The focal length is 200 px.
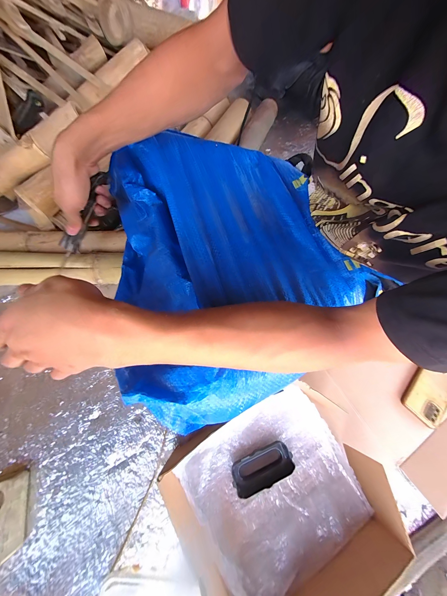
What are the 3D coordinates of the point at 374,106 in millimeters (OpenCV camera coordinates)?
(146, -185, 191)

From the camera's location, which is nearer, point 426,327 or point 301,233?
point 426,327

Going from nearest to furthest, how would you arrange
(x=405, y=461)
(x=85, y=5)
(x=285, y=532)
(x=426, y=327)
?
(x=426, y=327) → (x=285, y=532) → (x=405, y=461) → (x=85, y=5)

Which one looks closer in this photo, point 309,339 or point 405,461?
point 309,339

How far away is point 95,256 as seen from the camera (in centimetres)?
43.4

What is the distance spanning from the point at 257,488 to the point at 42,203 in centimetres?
68.7

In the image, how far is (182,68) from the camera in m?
0.26

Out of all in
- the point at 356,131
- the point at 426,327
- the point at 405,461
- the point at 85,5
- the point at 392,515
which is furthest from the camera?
the point at 85,5

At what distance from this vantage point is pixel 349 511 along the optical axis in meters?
0.33

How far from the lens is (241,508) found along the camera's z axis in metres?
0.34

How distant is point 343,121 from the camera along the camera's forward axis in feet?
0.71

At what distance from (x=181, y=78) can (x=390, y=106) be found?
0.837 feet

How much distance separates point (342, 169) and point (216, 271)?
0.646ft

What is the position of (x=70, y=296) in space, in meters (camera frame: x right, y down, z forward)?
(-0.115, -0.001, 0.149)

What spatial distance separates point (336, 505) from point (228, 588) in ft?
0.67

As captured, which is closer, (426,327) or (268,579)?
(426,327)

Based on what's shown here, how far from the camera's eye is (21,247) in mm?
442

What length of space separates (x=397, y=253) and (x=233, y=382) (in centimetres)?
22.9

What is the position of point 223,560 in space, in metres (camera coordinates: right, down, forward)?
(0.000, 0.412, 0.311)

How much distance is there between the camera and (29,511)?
1.100 feet

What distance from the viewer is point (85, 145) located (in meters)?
0.28

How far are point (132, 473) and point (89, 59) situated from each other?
95.3cm

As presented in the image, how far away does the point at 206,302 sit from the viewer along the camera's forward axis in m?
0.26
